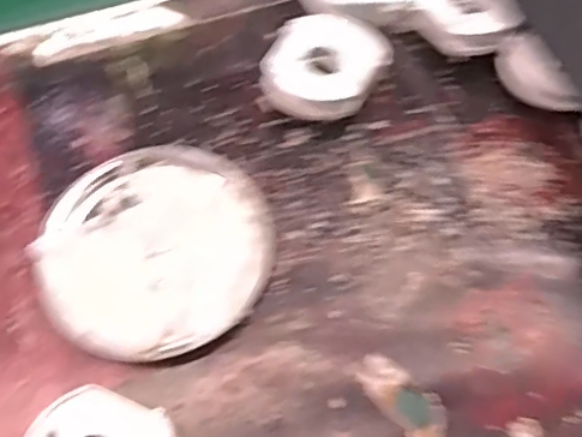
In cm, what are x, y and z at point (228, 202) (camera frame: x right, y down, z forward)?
(-3.8, -1.0, 40.1)

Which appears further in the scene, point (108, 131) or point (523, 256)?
point (108, 131)

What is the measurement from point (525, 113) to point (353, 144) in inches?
4.42

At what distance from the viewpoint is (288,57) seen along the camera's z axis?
0.417 meters

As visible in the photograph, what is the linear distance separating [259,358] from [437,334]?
97 millimetres

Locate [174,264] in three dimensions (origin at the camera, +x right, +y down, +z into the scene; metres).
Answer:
(-0.066, 0.026, 0.375)

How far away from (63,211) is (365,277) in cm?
18.4

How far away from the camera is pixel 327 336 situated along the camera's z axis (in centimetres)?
36.6

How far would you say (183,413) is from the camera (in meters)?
0.348

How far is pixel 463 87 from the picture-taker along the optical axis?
0.445m

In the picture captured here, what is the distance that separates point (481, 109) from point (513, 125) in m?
0.022

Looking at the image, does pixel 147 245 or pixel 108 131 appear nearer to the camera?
pixel 147 245

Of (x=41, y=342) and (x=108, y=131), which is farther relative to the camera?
(x=108, y=131)

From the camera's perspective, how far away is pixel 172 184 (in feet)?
1.340

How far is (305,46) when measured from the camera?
0.420m

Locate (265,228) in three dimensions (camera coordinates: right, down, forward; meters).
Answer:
(-0.015, 0.006, 0.392)

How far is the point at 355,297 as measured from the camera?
376mm

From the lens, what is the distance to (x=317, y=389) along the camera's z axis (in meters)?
0.355

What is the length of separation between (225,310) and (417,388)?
11.0cm

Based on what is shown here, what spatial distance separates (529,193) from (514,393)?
0.122 m

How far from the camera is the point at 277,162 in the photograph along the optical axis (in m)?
0.417
